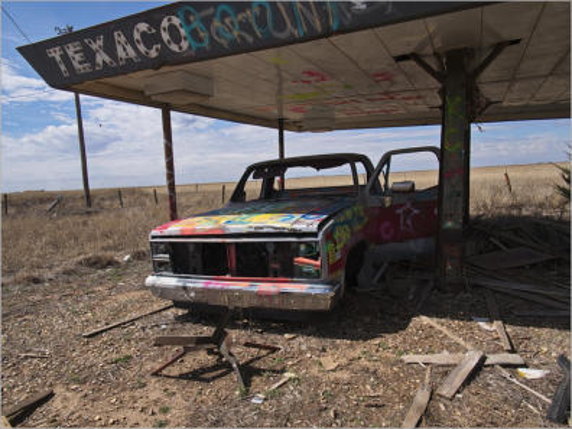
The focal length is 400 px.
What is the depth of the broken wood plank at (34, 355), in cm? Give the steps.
Opposite edges: (19, 355), (49, 356)
Real size ≈ 23.1 cm
Size in pixels = √((49 - 19)² + (356 - 355)²) = 30 px
Distance from the camera = focal length · real size / size in pixels = 400 · 23.1 / 30 = 308.0 cm
